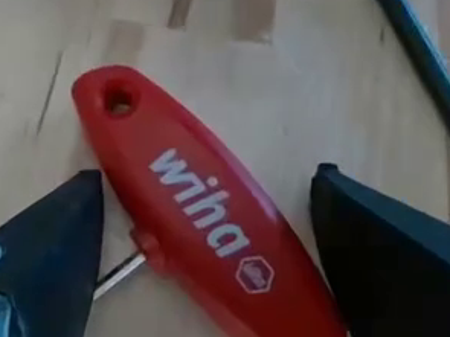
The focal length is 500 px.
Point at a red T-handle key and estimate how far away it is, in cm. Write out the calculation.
Position in the image: (212, 234)
Edge pixels: (155, 268), (257, 183)
Span in pixels = sqrt((257 - 155)^2 + (268 - 183)^2) = 133 px
Physical span: about 2.7 cm
Depth = focal length * physical span / span in pixels = 500 * 2.7 / 133 = 10.2 cm
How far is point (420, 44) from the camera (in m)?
0.127
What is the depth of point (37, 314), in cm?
6.7
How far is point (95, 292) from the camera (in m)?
0.102
